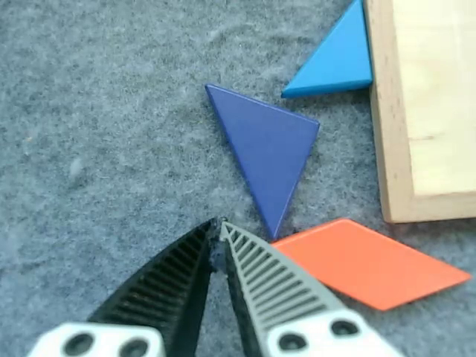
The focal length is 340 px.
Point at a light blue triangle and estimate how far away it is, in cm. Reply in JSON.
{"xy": [338, 60], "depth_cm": 12.7}
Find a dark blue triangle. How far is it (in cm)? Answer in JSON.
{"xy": [267, 153], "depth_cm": 12.6}
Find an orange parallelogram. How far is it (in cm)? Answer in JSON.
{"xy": [364, 259], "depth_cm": 12.0}
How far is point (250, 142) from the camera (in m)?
0.13
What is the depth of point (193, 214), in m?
0.14
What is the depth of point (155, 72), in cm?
14.2
